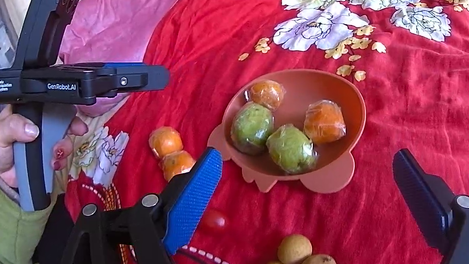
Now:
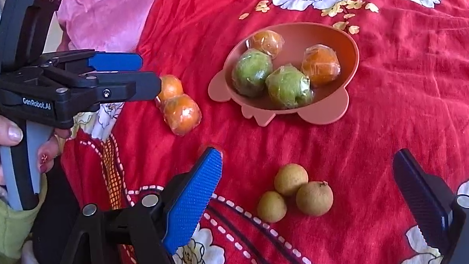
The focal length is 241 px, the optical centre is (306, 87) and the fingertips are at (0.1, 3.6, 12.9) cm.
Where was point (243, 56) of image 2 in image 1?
[242, 112]
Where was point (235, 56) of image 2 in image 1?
[234, 107]
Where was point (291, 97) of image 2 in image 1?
[293, 164]
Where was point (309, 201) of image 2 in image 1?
out of view
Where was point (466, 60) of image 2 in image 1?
out of view
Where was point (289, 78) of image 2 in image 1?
[291, 144]
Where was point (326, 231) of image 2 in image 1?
out of view
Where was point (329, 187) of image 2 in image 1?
[332, 260]
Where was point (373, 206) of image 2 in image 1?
out of view
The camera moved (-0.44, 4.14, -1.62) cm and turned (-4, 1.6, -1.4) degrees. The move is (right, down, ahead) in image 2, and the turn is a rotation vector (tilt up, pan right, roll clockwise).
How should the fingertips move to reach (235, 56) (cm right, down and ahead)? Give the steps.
In image 1: (234, 107)
Lens distortion: too large to triangulate
Depth ~ 28.8 cm
Right of the camera ~ -8.9 cm
Down from the camera ~ -3.9 cm
From the fingertips = (right, down, depth) - fingertips = (-8.9, -3.9, 28.8) - (0.1, 3.6, 12.9) = (-9.0, -7.5, 15.9) cm
Between the fingers? no
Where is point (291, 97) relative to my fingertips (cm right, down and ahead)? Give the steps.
In image 1: (293, 164)
Lens distortion: small
With the camera's turn undone = (293, 164) rotated by (4, -1.6, 1.4) degrees = (285, 146)
Shift in y = 146 - 97 = 49 px
Pixels from centre = 146 - 87 = 59 px
Depth = (focal length * move down - pixels from centre * move ahead) / shift = (241 * 4.14 - 59 * (-1.62)) / 49 = (997.74 - (-95.58)) / 49 = 1093.32 / 49 = 22.3 cm
Right of the camera = (x - centre x) * depth / focal length = (291 - 306) * 22.3 / 241 = -1.4 cm
Down from the camera = (y - centre y) * depth / focal length = (97 - 87) * 22.3 / 241 = 0.9 cm
From the fingertips = (right, down, depth) - fingertips = (-1.4, 0.9, 22.3) - (0.1, 3.6, 12.9) = (-1.5, -2.7, 9.4) cm
Between the fingers? no
